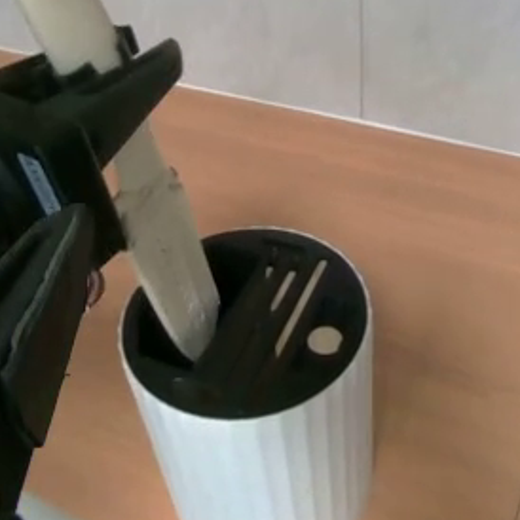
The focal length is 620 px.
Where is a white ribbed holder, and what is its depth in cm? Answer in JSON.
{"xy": [270, 475], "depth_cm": 34.7}
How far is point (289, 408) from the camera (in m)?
0.330
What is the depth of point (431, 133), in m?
0.785
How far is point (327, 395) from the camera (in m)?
0.346
